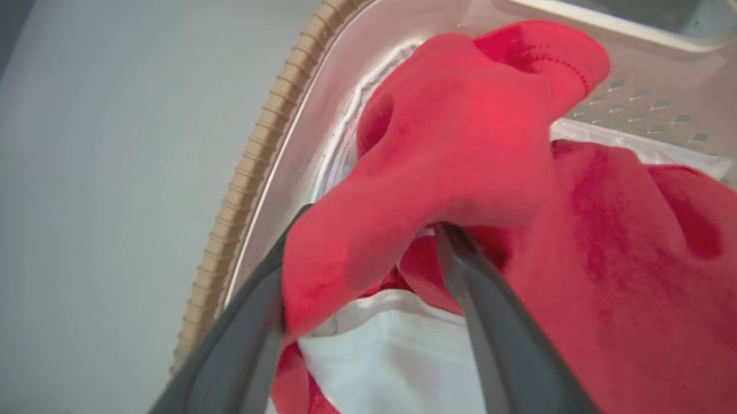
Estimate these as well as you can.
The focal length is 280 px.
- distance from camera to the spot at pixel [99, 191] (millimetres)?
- Close to 280 mm.
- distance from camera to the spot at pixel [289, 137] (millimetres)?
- Close to 121 mm.
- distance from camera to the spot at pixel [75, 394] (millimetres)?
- Close to 268 mm.
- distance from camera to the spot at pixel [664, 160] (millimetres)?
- Close to 154 mm.
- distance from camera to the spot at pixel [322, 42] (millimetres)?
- Close to 117 mm.
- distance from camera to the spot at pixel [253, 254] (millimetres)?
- Close to 126 mm.
